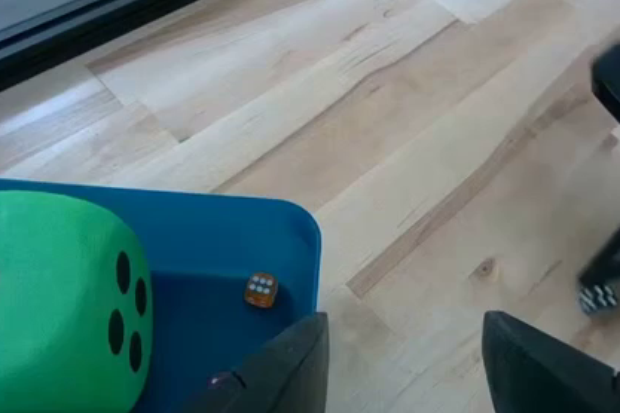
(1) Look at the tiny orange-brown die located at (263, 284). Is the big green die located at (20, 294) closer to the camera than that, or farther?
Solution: closer
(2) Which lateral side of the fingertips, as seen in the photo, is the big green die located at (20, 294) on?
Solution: left
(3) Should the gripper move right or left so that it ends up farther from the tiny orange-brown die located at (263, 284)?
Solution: right
